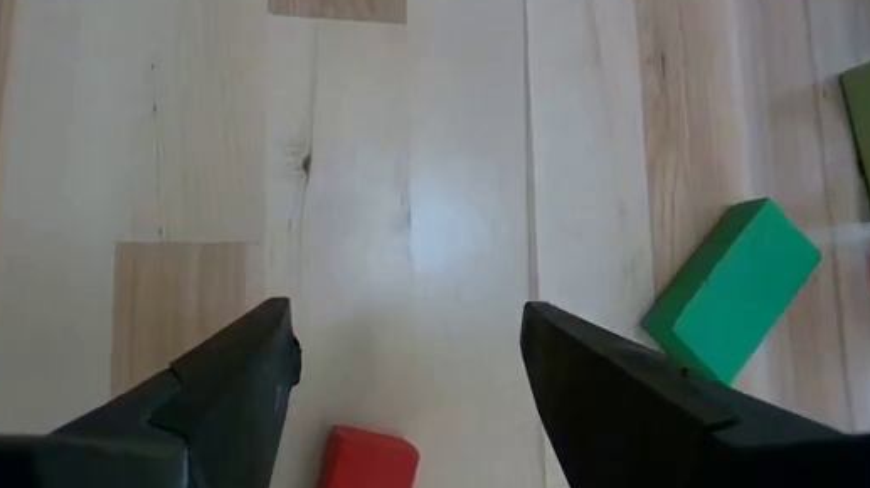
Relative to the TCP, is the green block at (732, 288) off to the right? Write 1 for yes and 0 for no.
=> 1
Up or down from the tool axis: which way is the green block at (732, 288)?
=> down
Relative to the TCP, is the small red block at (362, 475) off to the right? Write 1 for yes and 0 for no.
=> 0
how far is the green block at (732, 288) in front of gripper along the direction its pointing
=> 6.4 centimetres
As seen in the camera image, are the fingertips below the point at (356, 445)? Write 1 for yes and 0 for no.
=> 0
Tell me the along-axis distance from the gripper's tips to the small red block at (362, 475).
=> 2.1 centimetres
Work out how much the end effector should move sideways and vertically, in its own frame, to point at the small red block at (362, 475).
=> 1.1 centimetres to the left and 6.1 centimetres down
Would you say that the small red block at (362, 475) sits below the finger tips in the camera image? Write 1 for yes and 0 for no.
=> 1
